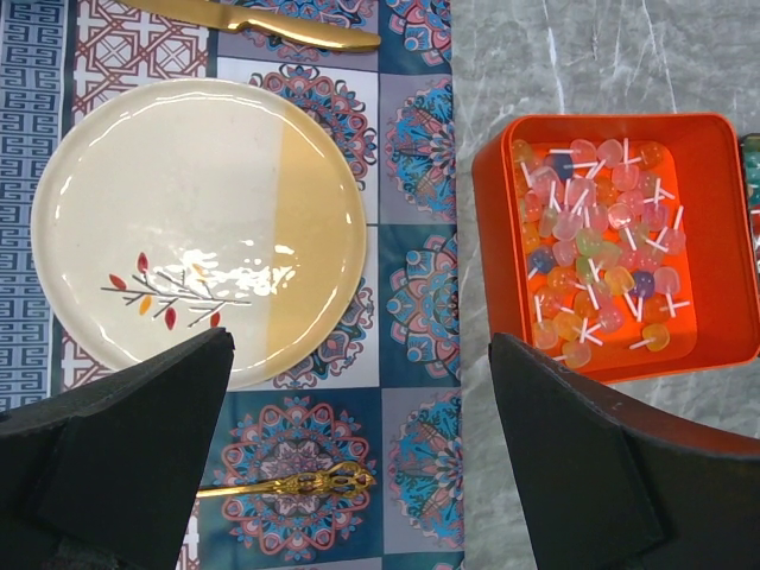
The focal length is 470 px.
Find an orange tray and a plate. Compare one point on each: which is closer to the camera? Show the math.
Orange tray: at (716, 331), depth ≈ 36.4 cm
Plate: at (196, 208), depth ≈ 30.7 cm
Depths: 30.7 < 36.4
Closer: plate
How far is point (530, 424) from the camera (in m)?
0.113
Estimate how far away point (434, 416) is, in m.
0.333
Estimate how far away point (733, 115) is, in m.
0.409
